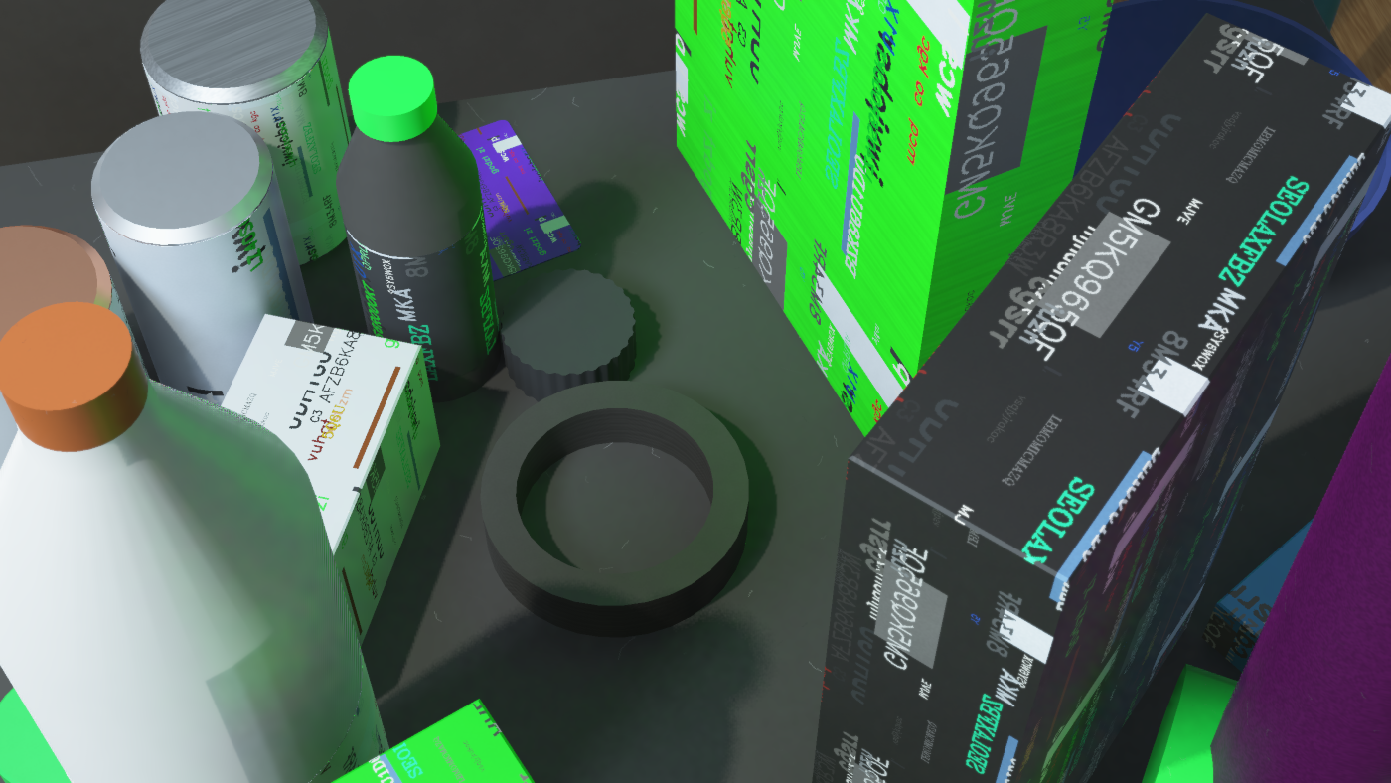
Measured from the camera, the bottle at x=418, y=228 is 717 mm away.
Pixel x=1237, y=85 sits 516 mm from the camera.
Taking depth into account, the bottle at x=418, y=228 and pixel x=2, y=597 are 280 mm apart.
